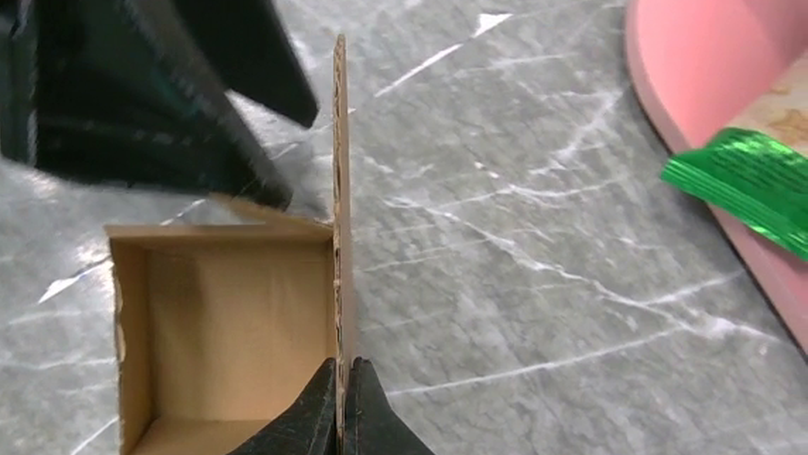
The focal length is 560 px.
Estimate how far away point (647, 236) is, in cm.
33.7
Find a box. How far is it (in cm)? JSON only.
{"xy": [232, 314], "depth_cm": 30.8}
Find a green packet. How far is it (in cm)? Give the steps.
Position in the image: (746, 173)
Edges: (734, 215), (776, 142)
Size in pixels = √((776 − 734)² + (215 − 142)²) = 84 px
Real size ≈ 4.1 cm
Distance from the camera = focal length × real size / size in pixels = 560 × 4.1 / 84 = 27.3 cm
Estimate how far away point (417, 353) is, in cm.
32.5
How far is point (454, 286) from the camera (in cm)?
32.8
